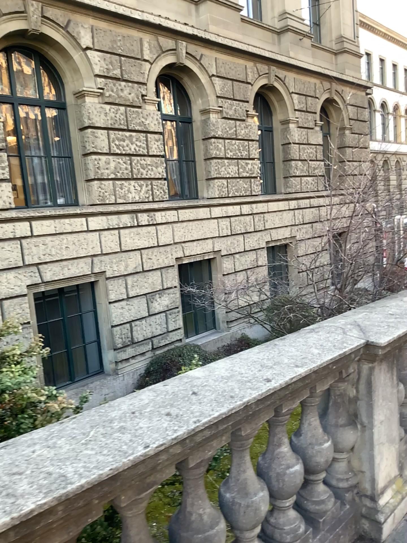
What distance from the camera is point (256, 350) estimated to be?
196cm

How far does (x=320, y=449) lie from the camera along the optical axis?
2.08 meters

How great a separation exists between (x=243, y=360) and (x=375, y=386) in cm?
81

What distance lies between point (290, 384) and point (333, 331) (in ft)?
1.97

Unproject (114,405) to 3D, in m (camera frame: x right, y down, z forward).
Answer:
(-0.27, 0.42, 1.36)

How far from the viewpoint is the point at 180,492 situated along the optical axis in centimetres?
203

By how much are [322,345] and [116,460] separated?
1155 mm

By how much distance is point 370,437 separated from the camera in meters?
2.25

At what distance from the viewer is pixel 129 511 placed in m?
1.30

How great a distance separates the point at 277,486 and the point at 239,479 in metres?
0.29

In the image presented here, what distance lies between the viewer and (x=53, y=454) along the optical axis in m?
1.10

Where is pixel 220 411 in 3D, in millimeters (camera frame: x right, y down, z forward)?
(54, 438, 1347)

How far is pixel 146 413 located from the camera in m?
1.30

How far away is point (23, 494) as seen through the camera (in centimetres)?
96

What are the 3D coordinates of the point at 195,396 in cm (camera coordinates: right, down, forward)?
(-2, 42, 143)

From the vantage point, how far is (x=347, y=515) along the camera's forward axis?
2.21 m
